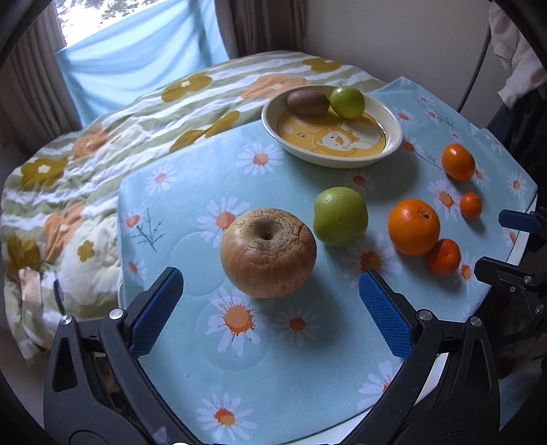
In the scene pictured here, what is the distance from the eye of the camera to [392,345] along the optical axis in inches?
2.60

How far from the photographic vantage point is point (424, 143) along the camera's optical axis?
26.9 cm

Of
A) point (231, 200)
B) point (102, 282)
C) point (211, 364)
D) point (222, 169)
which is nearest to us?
point (211, 364)

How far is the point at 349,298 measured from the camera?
165 millimetres

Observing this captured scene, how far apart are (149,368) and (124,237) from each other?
15.1 centimetres

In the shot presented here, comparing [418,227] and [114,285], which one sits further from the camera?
[114,285]

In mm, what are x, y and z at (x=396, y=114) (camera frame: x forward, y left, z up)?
(316, -232, 176)

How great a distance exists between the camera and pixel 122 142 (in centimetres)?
65.9

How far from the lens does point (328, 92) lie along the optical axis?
314 mm

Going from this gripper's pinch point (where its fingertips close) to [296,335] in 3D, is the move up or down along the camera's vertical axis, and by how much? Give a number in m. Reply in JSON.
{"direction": "down", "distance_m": 0.071}

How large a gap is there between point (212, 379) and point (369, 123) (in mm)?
381

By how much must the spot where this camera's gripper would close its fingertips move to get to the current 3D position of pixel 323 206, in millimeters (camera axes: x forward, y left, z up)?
(38, -42, 37)

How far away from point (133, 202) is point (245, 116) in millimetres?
461

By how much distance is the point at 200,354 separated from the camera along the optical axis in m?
0.145

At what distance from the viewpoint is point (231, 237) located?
143 mm

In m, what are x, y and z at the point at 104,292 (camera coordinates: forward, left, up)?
(0.364, 0.411, -0.206)

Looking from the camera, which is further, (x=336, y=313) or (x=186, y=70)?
(x=186, y=70)

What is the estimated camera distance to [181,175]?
26.6 cm

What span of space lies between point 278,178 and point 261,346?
0.595 feet

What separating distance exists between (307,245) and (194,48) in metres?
1.542

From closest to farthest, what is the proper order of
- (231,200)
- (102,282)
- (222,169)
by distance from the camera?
(231,200)
(222,169)
(102,282)

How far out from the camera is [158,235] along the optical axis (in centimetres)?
21.7

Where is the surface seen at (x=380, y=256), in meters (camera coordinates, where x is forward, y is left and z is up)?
(0.183, -0.106, -0.047)

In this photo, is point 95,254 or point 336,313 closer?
point 336,313

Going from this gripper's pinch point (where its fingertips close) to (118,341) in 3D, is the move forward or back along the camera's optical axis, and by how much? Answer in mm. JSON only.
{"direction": "back", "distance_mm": 84}

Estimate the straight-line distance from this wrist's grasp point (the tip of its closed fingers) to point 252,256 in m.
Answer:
0.013

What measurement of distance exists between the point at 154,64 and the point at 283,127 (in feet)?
4.378
